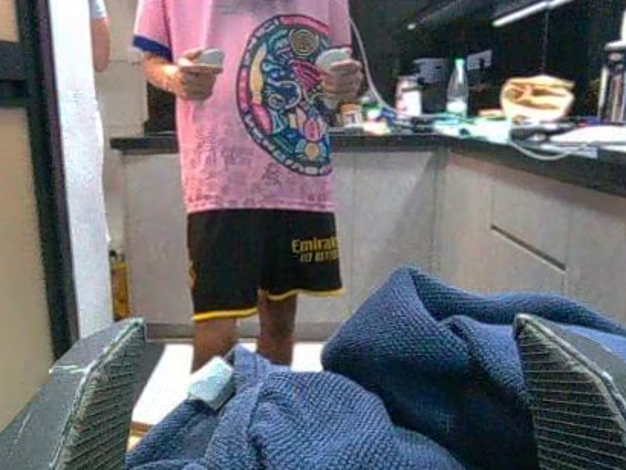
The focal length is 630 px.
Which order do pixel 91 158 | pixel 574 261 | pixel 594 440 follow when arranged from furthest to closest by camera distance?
pixel 574 261 > pixel 91 158 > pixel 594 440

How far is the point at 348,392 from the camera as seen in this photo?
13.7 centimetres

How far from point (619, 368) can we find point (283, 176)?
1.128 m

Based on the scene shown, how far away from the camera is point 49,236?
923mm

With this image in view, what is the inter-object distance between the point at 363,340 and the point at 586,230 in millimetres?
1145

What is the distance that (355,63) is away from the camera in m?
1.166

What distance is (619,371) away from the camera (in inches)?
3.47

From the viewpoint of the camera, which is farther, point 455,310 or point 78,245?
point 78,245

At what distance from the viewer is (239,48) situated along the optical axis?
1.193 m

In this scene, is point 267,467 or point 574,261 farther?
point 574,261

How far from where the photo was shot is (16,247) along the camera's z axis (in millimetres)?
853

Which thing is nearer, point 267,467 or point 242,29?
point 267,467

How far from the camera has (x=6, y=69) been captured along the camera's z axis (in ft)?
2.745

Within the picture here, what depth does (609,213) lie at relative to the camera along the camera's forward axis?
3.656 feet

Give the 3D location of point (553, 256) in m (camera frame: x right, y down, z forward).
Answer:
(0.487, 0.046, 1.319)

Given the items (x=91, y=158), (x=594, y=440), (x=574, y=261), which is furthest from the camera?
(x=574, y=261)

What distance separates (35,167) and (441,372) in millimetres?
891

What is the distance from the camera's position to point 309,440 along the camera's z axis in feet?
0.399

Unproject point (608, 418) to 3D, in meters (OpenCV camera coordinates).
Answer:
(0.037, 0.024, 0.082)

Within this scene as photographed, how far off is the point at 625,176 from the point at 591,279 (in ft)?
0.718

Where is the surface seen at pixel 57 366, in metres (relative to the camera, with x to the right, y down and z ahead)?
(-0.037, 0.019, 0.085)

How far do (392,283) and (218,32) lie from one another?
44.04 inches

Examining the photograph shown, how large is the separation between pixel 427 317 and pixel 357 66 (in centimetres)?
107.1
